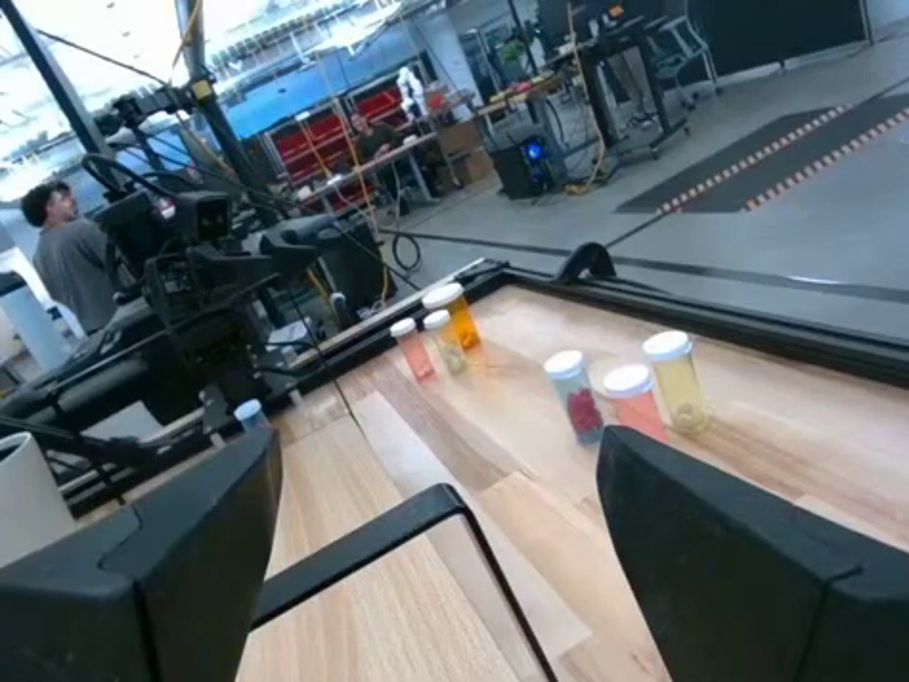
Q1. Annotating this image, I draw a line starting at the small medicine bottle at (670, 345) and ending at the gripper. Does it head left or right?
A1. left

Q2. If the photo were rotated a quarter turn clockwise, would the small medicine bottle at (670, 345) end up nearer the top or bottom?
A2. bottom

Q3. Is the strip of image to the left of the pink bottle at (628, 382) wider than the strip to its right?
A3. yes

